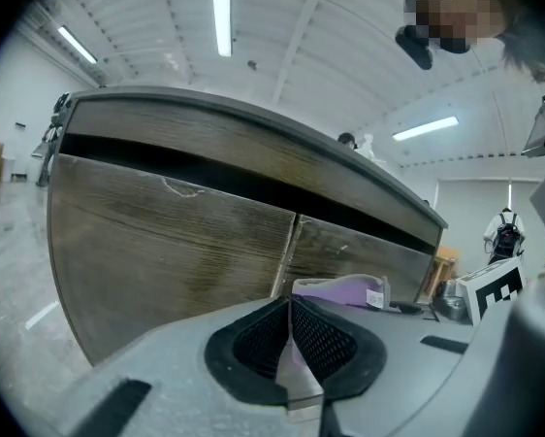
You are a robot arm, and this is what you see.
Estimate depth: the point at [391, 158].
301.5 centimetres from the camera.

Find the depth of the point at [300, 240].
It's roughly 16.6 centimetres from the lens.

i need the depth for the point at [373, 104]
Roughly 177.3 centimetres.

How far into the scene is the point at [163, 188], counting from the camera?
That's 13.2 centimetres.

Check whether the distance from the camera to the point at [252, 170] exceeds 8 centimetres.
yes

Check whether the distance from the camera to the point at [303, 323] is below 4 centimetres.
no

